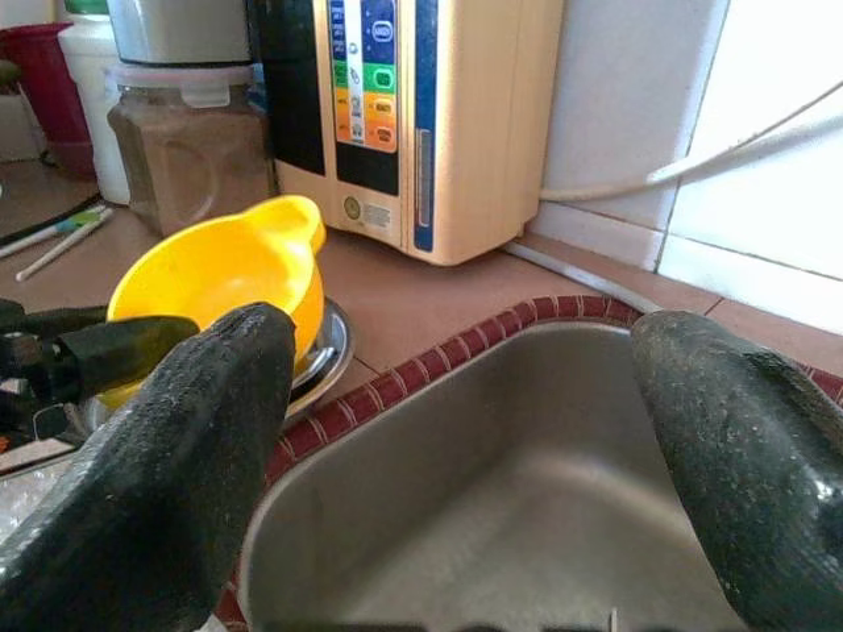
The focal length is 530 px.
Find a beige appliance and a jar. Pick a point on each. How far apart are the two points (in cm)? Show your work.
Beige appliance: at (408, 105), depth ≈ 35.4 cm
Jar: at (191, 134), depth ≈ 42.5 cm
Offset across the image ≈ 17.8 cm
Depth offset = 42.5 - 35.4 = 7.1 cm
Total distance = sqrt(offset across the image^2 + depth offset^2) = sqrt(17.8^2 + 7.1^2) = 19.2 cm
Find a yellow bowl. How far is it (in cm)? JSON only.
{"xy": [224, 263], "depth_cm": 30.3}
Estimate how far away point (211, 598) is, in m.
0.065
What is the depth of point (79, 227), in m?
0.488
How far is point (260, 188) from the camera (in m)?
0.479
